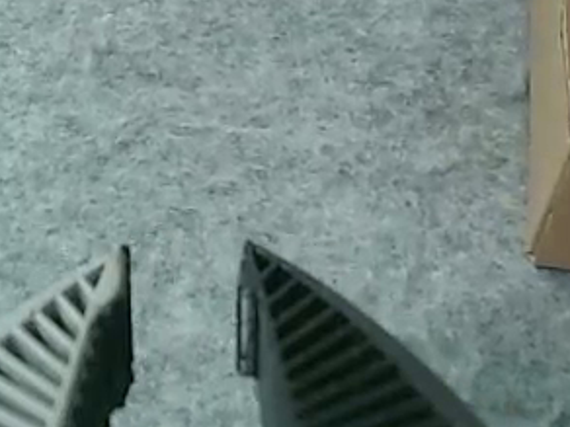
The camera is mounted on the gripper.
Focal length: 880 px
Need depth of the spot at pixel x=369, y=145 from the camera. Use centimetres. 27.3
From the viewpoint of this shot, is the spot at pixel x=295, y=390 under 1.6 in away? no
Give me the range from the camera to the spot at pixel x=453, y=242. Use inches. 9.9
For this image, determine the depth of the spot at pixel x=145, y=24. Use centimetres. 30.9
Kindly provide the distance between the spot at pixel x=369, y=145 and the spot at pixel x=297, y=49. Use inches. 1.9
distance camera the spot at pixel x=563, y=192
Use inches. 8.6
